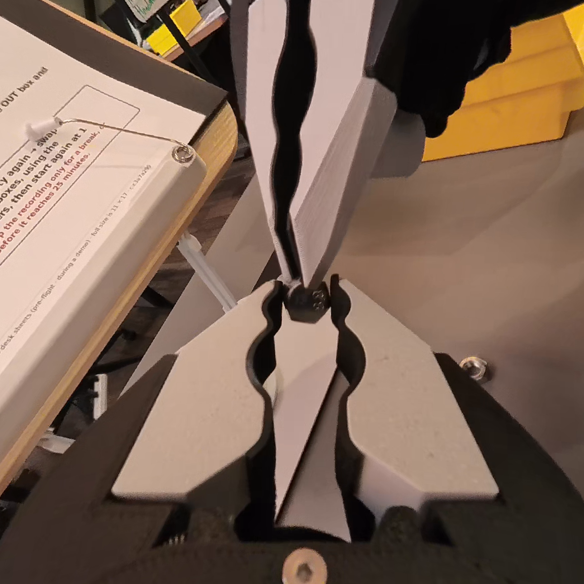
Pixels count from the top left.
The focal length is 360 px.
From the lens, point 567,241 is about 24cm away.
Measured from the camera, the farther of point 112,234 and point 566,136 is point 566,136.
Point 110,368 sits deeper in the scene than point 370,526, by 147cm.
As the crow flies, point 110,368 to point 566,136 is 179cm.
